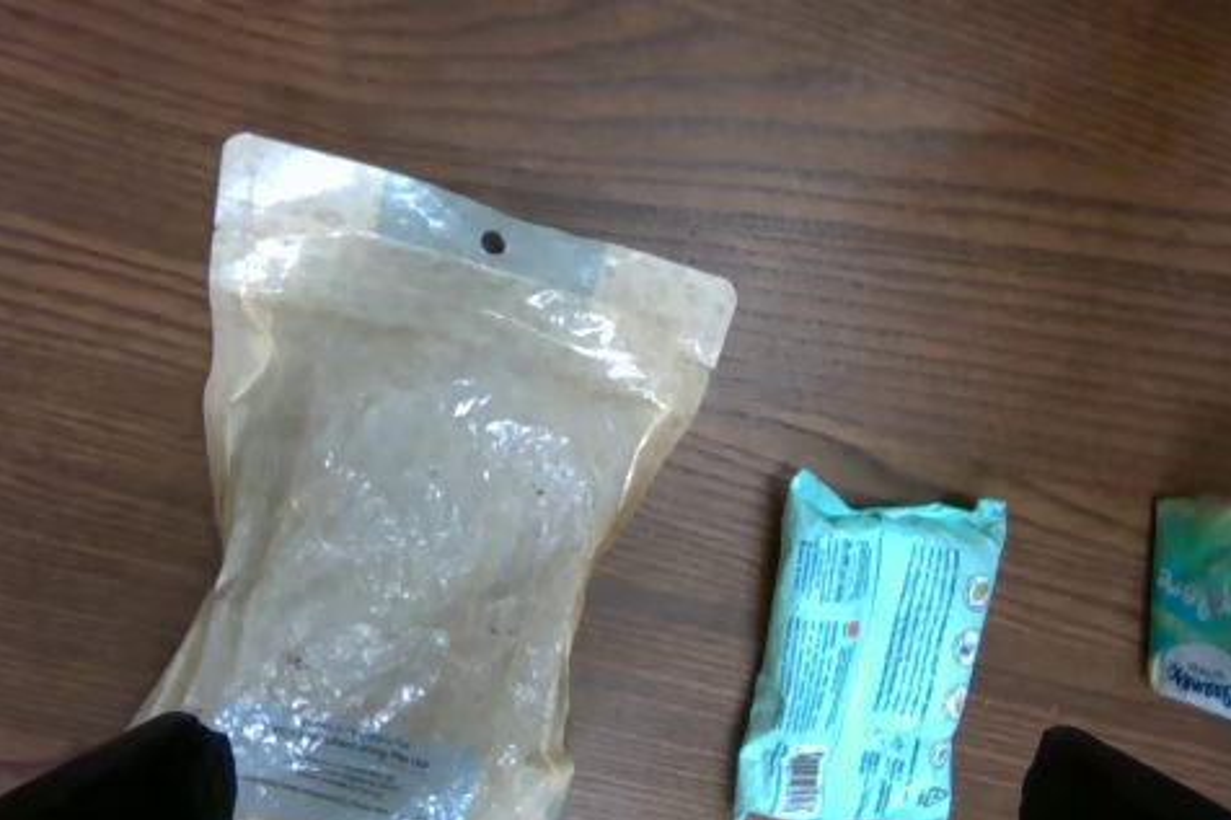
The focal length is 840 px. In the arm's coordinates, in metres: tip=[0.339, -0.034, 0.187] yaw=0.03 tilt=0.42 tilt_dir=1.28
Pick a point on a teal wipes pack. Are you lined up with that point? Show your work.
Teal wipes pack: at (888, 567)
Where the gripper would land: (538, 549)
Gap right in the picture: about 0.115 m
Gap up in the picture: about -0.007 m
Picture right, in the arm's axes = (cos(yaw), sin(yaw)) = (cos(0.03), sin(0.03)) = (1.000, 0.030)
Picture up, in the arm's axes = (-sin(yaw), cos(yaw)) = (-0.030, 1.000)
Move = gap right * picture right + gap up * picture up = 0.115 * (1.000, 0.030) + (-0.007) * (-0.030, 1.000) = (0.115, -0.004) m
New position = tip + move = (0.339, -0.034) + (0.115, -0.004) = (0.454, -0.038) m
Length of the move = sqrt(0.115^2 + (-0.004)^2) = 0.115 m
Lined up (within 0.02 m)? 0.115 >= 0.02, so no
